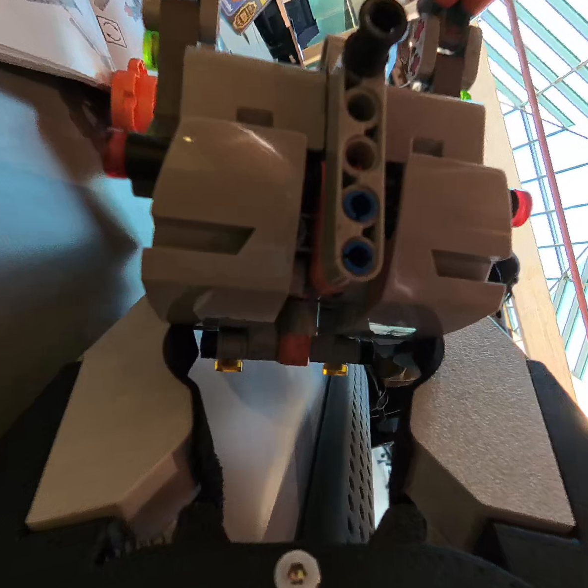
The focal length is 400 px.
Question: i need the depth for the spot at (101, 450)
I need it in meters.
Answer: roughly 0.071 m

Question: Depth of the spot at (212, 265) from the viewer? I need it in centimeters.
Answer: roughly 6.9 cm

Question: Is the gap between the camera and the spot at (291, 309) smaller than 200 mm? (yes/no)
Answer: yes

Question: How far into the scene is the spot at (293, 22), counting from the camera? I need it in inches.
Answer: roughly 183.0 in

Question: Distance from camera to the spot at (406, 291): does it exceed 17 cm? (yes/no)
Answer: no

